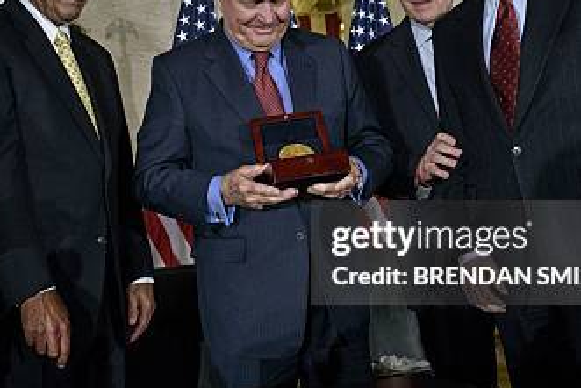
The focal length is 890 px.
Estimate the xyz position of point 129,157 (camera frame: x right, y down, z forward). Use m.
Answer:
(-0.45, -0.10, 2.47)

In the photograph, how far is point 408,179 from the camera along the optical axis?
8.82 feet

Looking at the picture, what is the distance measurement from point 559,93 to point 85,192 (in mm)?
1169

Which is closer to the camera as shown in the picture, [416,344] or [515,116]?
[515,116]

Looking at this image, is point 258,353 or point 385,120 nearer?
point 258,353

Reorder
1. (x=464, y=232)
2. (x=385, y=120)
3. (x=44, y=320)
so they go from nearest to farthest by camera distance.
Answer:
(x=44, y=320) < (x=464, y=232) < (x=385, y=120)

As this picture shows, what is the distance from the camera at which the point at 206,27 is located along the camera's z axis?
15.0ft

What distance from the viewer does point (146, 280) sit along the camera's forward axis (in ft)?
7.86

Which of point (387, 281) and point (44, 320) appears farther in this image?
point (387, 281)

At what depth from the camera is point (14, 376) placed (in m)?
2.07

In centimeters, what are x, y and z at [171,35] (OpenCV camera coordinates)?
(-68, -90, 498)

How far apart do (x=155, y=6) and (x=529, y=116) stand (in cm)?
322

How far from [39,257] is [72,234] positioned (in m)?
0.15

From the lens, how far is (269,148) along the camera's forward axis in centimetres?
199

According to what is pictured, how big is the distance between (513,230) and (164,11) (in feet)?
10.6

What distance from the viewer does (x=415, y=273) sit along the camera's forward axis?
285cm

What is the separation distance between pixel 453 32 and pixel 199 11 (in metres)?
2.39

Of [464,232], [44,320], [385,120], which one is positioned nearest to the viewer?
[44,320]

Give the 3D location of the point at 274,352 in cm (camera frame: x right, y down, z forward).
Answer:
(-4, 37, 210)

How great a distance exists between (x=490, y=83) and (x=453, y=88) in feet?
0.47

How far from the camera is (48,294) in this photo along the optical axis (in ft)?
6.53

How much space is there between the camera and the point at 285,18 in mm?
2185

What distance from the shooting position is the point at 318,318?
2160mm
